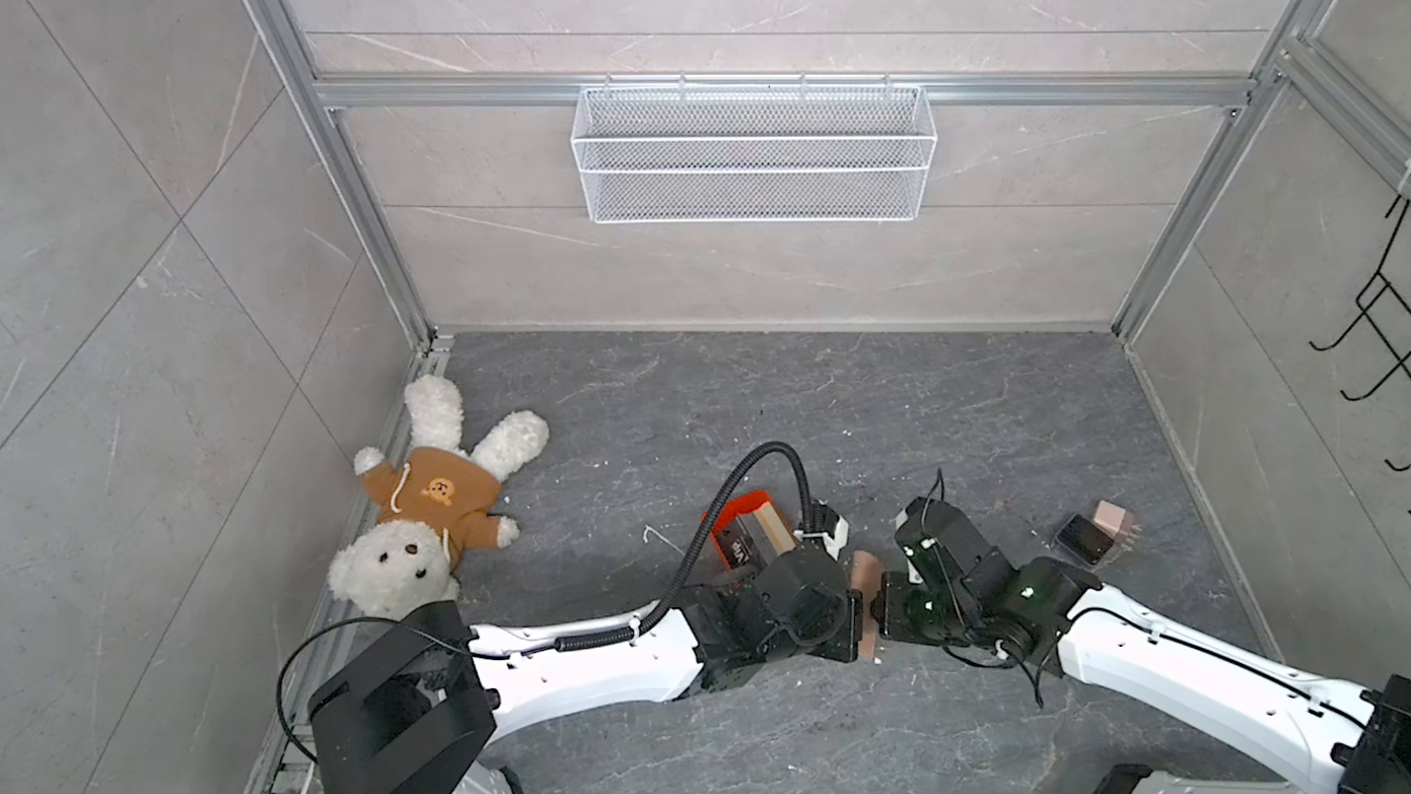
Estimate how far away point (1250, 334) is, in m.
0.99
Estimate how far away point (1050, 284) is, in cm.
121.0
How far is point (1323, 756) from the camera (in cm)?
43.0
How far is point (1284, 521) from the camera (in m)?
0.94
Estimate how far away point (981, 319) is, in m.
1.27
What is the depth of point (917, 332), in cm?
123.1
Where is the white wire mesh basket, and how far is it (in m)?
(859, 177), 1.005 m
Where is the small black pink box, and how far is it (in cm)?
(1087, 539), 96.0 cm
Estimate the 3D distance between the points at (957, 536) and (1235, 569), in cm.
63.2
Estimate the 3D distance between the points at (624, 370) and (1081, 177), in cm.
73.9
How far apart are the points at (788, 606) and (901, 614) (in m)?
0.18
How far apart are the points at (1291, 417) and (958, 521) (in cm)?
57.1
